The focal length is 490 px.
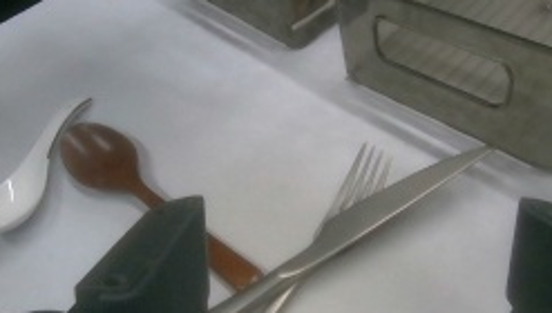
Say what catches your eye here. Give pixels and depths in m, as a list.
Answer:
- brown wooden spoon (103, 155): 0.310 m
- fork (354, 182): 0.273 m
- knife (378, 213): 0.237 m
- white ceramic spoon (18, 188): 0.326 m

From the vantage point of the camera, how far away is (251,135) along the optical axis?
0.317m

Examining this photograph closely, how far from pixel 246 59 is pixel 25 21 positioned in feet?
0.813

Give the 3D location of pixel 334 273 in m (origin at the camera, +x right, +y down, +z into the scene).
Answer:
(0.029, 0.059, 0.239)

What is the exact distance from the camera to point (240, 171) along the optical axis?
299 millimetres

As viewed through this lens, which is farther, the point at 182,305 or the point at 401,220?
the point at 401,220

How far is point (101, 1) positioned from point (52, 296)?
0.304 metres

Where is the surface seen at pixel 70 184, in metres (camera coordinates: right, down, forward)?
(-0.134, 0.019, 0.328)

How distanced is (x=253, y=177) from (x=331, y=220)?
66 millimetres

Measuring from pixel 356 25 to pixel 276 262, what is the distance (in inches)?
5.62

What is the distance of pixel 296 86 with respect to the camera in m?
0.339

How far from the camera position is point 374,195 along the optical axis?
0.809 feet

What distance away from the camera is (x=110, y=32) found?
438mm

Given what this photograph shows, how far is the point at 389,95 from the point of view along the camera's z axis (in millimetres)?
305

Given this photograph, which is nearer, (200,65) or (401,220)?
(401,220)

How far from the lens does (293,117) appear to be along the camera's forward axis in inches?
12.58

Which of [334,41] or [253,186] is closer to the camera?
[253,186]

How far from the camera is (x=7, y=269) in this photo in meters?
0.294
